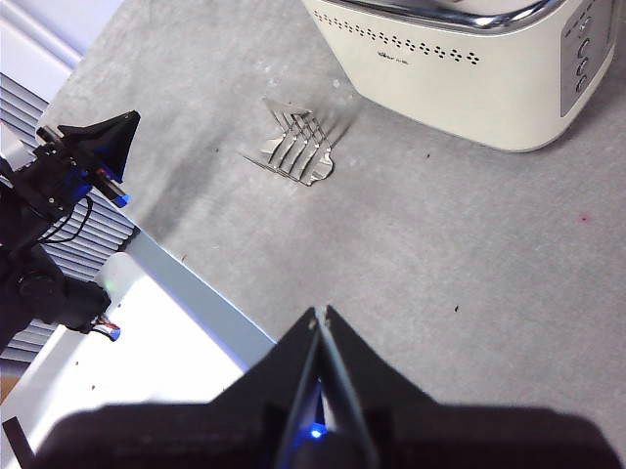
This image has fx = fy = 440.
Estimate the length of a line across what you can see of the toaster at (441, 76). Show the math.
Real size ≈ 23.8 cm
Edges: (347, 76), (603, 76)
Size in the image = 603 − 347 = 256 px
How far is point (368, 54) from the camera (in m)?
0.40
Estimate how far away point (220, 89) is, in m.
0.65
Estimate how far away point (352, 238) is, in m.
0.47
